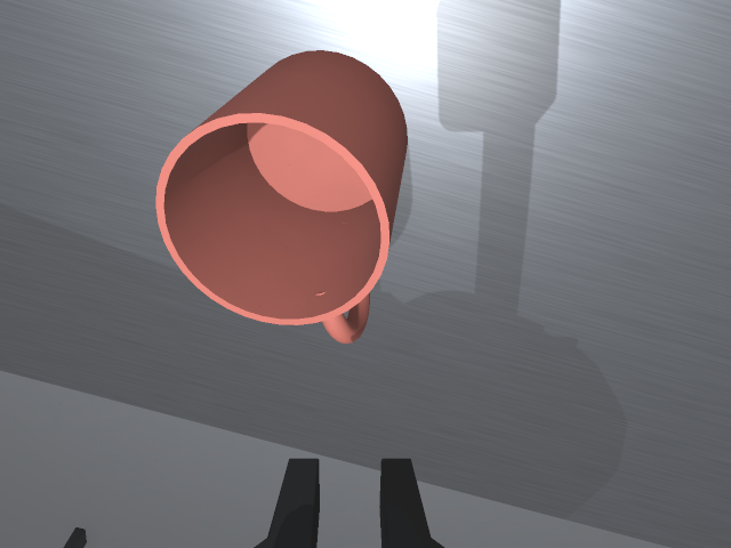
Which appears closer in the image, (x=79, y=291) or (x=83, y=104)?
(x=83, y=104)

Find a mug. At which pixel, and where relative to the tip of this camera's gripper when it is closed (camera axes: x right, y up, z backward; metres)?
(290, 194), offset (-0.036, 0.098, -0.146)

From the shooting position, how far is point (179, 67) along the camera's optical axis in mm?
262

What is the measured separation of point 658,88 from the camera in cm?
23.9

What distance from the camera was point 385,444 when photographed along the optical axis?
0.395 m

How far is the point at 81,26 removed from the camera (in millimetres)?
257

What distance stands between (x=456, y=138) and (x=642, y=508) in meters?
0.319

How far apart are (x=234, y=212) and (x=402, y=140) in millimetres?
84

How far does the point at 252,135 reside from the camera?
0.891 feet

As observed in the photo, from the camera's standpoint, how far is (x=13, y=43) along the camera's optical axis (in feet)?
0.872

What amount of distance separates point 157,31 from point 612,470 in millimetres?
395

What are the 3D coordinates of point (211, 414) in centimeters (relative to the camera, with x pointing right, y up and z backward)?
(-11.6, -10.6, -40.2)

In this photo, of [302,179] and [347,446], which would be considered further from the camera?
[347,446]

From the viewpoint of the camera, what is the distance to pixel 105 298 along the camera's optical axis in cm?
35.1

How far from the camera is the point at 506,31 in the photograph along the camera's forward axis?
0.234m

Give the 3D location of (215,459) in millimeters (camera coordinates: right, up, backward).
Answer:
(-509, -629, -1810)

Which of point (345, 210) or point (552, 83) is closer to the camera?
point (552, 83)

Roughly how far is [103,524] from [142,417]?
750mm
